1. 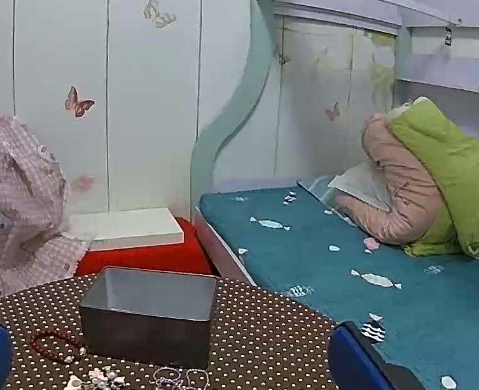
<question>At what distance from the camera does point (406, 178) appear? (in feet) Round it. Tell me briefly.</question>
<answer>4 ft from the camera.</answer>
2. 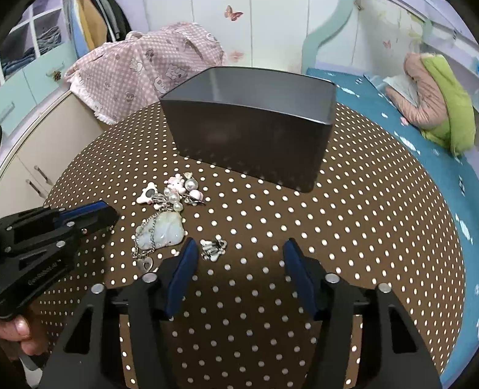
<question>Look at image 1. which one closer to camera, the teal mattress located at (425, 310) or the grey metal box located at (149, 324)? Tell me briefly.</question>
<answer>The nearer one is the grey metal box.</answer>
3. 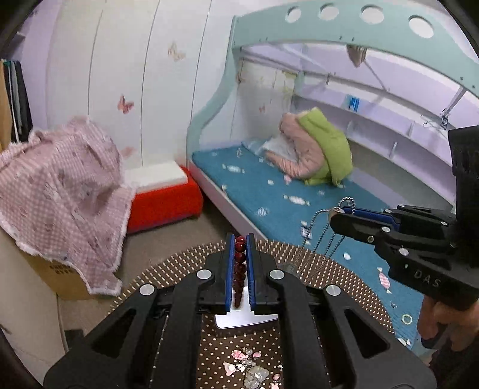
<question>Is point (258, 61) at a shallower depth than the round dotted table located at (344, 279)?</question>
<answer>Nope</answer>
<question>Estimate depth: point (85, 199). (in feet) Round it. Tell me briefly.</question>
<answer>Somewhere near 2 ft.</answer>
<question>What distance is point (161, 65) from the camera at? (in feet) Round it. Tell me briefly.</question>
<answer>About 3 ft.</answer>
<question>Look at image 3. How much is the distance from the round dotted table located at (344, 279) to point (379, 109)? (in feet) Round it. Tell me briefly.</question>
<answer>My estimate is 5 ft.</answer>
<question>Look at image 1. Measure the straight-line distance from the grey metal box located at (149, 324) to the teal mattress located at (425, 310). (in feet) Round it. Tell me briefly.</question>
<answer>It's about 3 ft.</answer>
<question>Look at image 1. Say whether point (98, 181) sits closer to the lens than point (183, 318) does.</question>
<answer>Nope</answer>
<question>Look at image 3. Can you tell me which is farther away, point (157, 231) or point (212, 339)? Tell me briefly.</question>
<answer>Point (157, 231), by depth.</answer>
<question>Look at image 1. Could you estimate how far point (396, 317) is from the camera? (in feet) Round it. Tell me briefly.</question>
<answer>Roughly 3 ft from the viewpoint.</answer>
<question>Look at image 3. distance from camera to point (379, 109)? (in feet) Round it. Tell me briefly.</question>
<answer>About 4 ft.</answer>
